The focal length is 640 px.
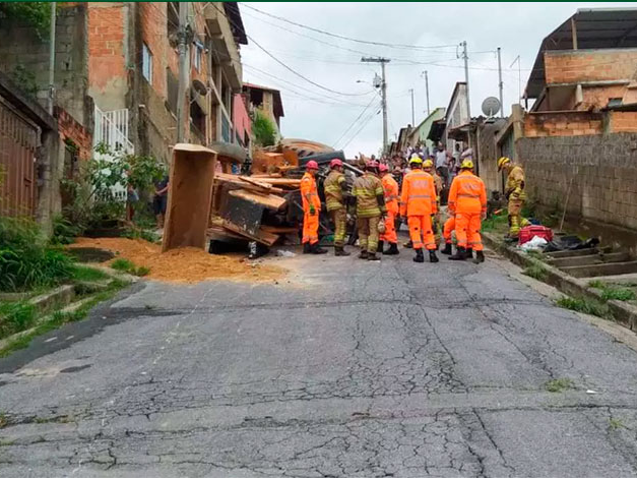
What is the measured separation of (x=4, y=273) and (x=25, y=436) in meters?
4.42

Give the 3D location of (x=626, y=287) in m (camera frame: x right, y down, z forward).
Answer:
(3.77, 0.59, 7.69)

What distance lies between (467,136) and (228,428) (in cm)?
2179

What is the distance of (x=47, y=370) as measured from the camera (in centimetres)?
530

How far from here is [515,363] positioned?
4908mm

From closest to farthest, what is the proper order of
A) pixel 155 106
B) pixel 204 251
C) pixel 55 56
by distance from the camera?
1. pixel 204 251
2. pixel 55 56
3. pixel 155 106

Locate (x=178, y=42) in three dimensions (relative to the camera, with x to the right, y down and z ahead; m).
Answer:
(-3.69, -5.19, 16.94)

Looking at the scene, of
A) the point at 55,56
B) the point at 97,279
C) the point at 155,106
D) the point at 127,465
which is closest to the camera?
the point at 127,465

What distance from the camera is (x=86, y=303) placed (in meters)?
7.90

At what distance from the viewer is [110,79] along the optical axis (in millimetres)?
16787

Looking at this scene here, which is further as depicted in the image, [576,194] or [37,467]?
[576,194]

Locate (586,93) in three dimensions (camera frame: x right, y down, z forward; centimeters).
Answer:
(849, -461, 1992)

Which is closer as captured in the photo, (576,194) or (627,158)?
(627,158)

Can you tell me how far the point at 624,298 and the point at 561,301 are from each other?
2.24 feet

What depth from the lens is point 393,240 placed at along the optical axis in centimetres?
1146

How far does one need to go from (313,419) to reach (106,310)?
436cm

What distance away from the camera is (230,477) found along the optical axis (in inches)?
129

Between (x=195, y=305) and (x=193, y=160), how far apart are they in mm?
4110

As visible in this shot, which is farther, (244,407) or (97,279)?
(97,279)

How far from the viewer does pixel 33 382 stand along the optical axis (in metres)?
5.01

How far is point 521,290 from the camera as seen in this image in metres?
8.08

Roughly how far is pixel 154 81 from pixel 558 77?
41.6 ft

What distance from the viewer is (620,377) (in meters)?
4.66
